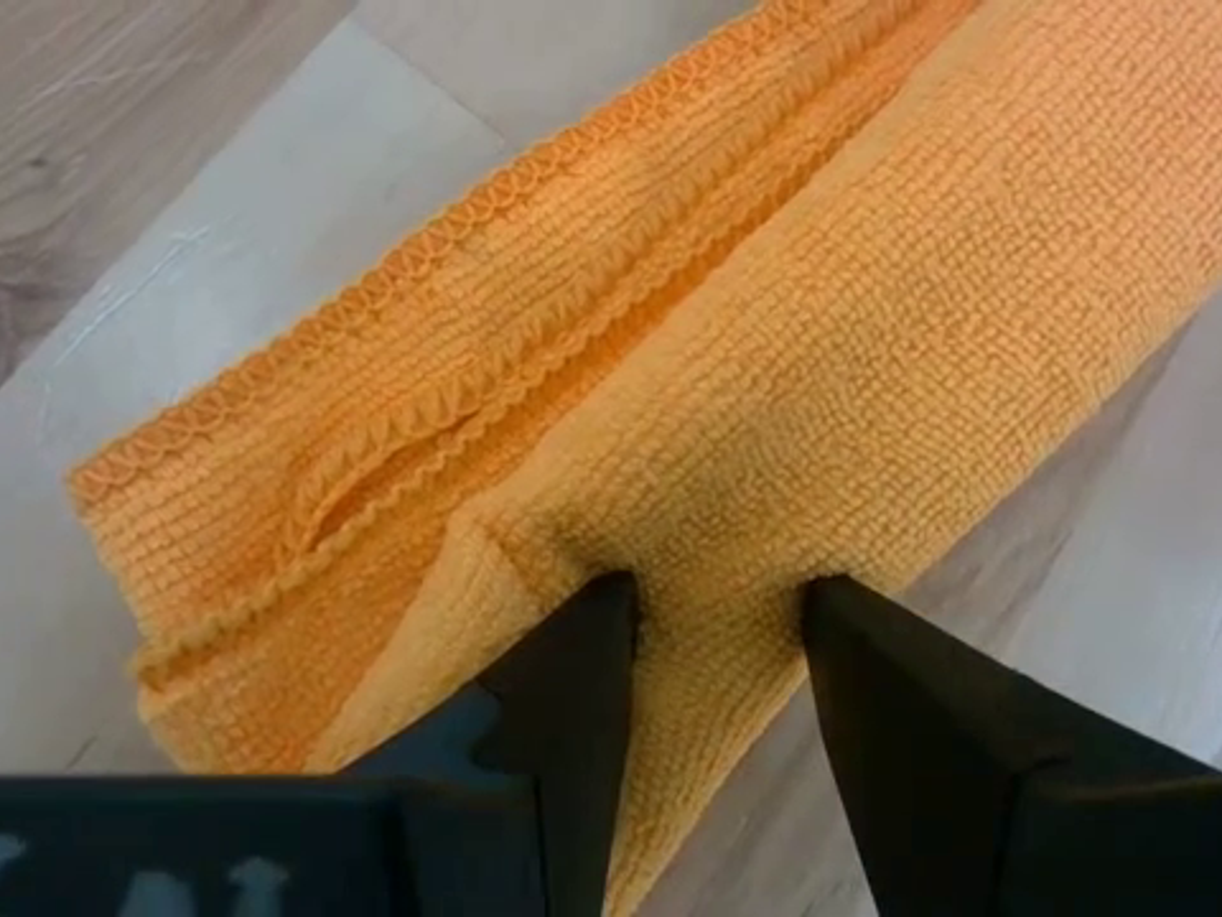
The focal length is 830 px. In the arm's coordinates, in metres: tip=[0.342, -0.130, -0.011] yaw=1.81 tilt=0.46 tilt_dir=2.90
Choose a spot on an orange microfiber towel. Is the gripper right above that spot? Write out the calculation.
Orange microfiber towel: pixel (719, 357)
Going straight down, the gripper lands at: (709, 610)
Error right in the picture ≈ -0.003 m
Error up in the picture ≈ 0.032 m
Picture right, in the arm's axes = (cos(yaw), sin(yaw)) = (cos(1.81), sin(1.81)) = (-0.237, 0.972)
Picture up, in the arm's axes = (-sin(yaw), cos(yaw)) = (-0.972, -0.237)
Move = error right × picture right + error up × picture up = -0.003 × (-0.237, 0.972) + 0.032 × (-0.972, -0.237) = (-0.030, -0.010) m
Goal = tip + move = (0.342, -0.130) + (-0.030, -0.010) = (0.312, -0.140) m
Length of the move = √((-0.030)² + (-0.010)²) = 0.032 m
Lined up (within 0.02 m)? 0.032 ≥ 0.02, so no
